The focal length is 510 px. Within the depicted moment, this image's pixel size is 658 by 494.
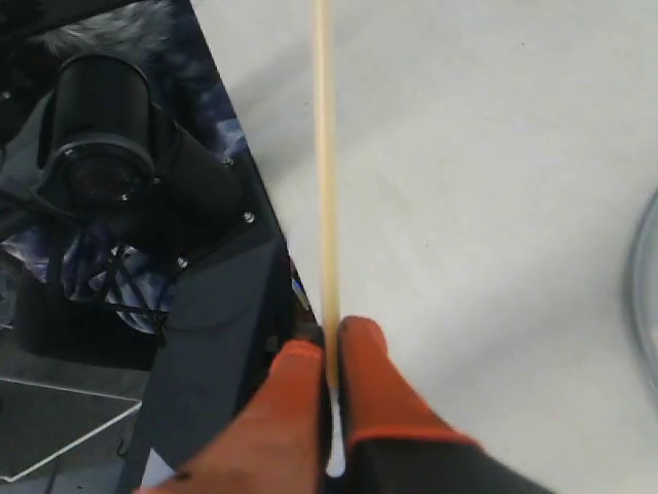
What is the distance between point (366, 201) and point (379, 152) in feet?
0.147

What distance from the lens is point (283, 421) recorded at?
7.6 centimetres

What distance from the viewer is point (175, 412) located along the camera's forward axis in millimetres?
388

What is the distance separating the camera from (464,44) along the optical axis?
419 millimetres

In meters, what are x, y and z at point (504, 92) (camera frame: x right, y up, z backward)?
(0.132, 0.100, -0.381)

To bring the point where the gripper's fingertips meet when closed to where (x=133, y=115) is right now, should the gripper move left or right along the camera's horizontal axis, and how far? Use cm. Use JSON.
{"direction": "left", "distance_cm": 13.0}

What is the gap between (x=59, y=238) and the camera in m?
0.377

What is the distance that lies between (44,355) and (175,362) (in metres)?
0.624

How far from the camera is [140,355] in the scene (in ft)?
3.414

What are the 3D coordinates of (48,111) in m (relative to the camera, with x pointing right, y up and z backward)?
(-0.186, 0.077, -0.342)

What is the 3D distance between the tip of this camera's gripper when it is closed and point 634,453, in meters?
0.210

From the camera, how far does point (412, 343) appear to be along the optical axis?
32.3 centimetres

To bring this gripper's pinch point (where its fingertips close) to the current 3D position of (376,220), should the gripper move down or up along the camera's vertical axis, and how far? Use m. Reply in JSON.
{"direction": "up", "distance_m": 0.038}

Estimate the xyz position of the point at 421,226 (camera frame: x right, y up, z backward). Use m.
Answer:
(0.066, 0.000, -0.359)

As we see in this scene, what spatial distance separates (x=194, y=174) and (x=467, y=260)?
0.206 m

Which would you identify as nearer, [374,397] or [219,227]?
[374,397]

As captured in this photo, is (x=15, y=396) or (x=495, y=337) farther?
(x=15, y=396)

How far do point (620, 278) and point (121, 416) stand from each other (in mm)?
1453

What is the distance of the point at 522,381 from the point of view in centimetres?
28.4

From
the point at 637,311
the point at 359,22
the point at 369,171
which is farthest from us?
the point at 359,22

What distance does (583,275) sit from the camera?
0.985 ft

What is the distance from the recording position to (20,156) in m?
0.349

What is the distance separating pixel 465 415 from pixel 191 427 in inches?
7.91

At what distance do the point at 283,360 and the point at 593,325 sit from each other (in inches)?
9.69

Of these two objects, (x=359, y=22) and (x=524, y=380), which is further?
(x=359, y=22)

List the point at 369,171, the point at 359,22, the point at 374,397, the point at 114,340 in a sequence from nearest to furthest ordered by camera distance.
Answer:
1. the point at 374,397
2. the point at 369,171
3. the point at 359,22
4. the point at 114,340

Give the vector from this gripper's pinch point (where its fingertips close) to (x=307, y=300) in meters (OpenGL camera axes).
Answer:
(-0.016, -0.021, -0.259)
